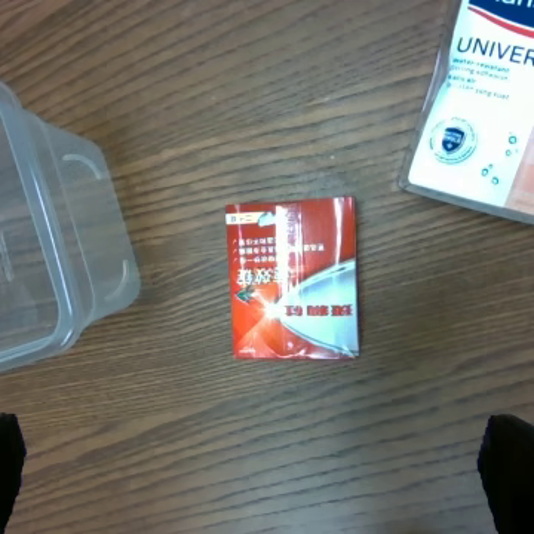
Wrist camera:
> Is the gap between the fingertips and the red box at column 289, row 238 smaller than 10 inches? Write 1 for yes and 0 for no.
1
